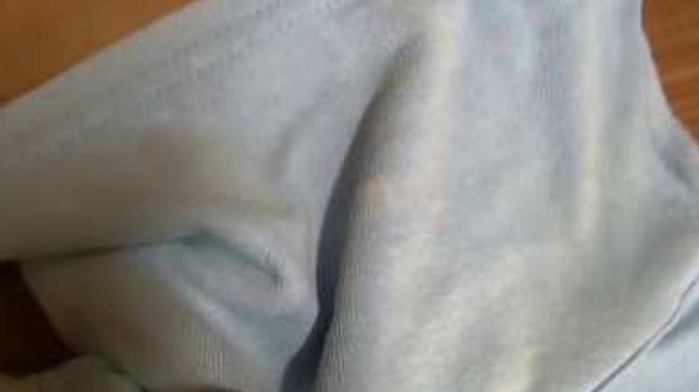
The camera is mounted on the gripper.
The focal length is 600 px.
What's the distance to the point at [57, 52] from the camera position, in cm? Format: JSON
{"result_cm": 12.1}

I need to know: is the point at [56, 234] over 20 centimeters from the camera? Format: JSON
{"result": false}

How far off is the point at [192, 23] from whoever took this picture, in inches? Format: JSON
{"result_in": 5.1}

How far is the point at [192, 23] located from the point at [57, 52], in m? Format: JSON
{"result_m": 0.030}

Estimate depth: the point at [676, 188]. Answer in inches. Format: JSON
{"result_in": 6.9}

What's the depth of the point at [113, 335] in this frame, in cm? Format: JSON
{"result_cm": 11.2}

